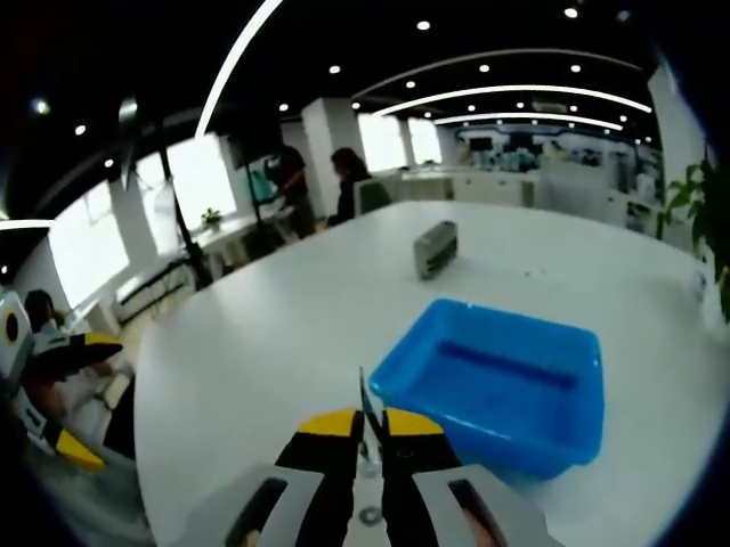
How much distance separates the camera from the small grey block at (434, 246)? Approximately 36.6 cm
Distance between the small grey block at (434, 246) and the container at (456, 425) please Approximately 28.7 cm
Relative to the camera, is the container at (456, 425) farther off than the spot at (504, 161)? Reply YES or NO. NO
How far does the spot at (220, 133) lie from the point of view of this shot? Approximately 297.4 cm
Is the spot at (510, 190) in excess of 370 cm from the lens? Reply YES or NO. NO
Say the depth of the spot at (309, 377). Approximately 24.5 cm
